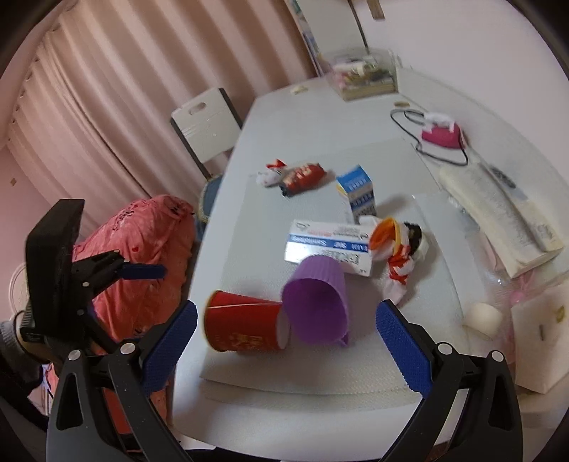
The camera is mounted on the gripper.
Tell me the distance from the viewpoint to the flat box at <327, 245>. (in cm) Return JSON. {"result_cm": 25.2}
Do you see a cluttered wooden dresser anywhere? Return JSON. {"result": false}
